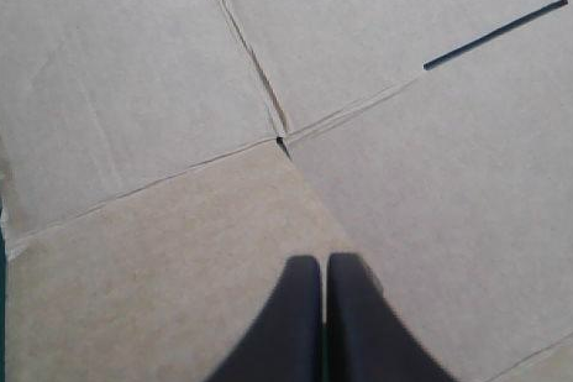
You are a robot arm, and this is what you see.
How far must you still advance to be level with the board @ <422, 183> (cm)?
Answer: About 9.5 cm along the axis.
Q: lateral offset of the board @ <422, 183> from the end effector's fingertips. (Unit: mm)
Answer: Just about 36 mm to the right.
